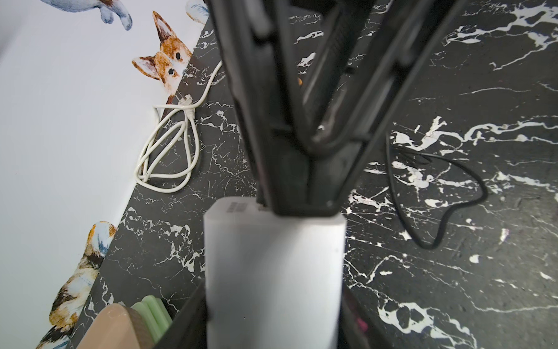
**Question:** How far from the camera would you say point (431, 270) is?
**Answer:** approximately 20.4 cm

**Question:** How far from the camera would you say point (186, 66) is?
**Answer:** approximately 57.2 cm

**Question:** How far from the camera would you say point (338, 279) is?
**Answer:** approximately 6.5 cm

